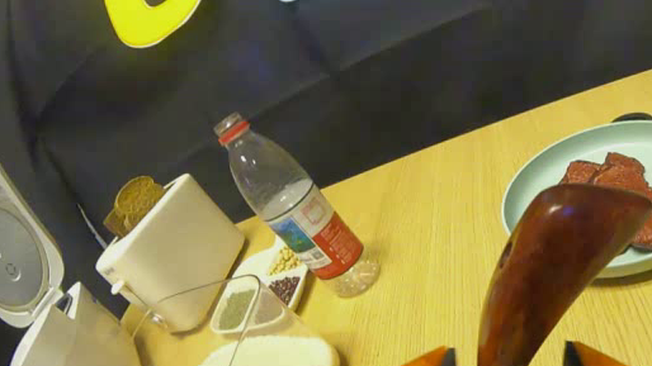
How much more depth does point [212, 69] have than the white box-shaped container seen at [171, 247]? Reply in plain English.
Approximately 26.7 cm.
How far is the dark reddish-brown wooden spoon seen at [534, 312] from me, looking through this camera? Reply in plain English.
About 8.6 cm from the camera.
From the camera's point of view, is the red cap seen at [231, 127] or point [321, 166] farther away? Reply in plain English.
I think point [321, 166].
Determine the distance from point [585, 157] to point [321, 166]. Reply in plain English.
Around 60.2 cm.
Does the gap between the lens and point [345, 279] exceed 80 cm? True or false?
False.
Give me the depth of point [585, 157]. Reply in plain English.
I'd estimate 34.4 cm.
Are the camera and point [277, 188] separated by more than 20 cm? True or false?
True.
